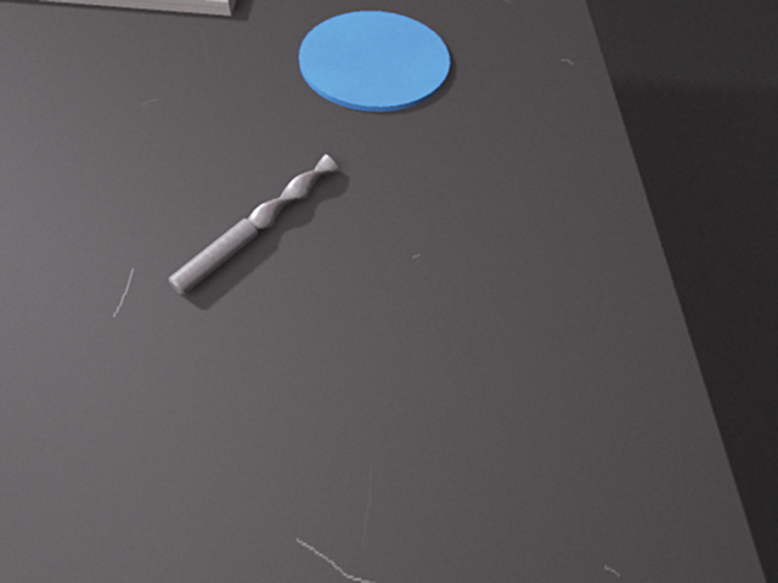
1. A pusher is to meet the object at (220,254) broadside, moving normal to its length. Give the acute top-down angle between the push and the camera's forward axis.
51 deg
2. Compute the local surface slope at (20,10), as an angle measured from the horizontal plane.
0 deg
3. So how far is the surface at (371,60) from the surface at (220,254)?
0.184 metres
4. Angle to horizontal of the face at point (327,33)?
0 deg
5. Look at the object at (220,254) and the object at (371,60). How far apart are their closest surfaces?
0.052 metres
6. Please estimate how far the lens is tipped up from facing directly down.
32 deg
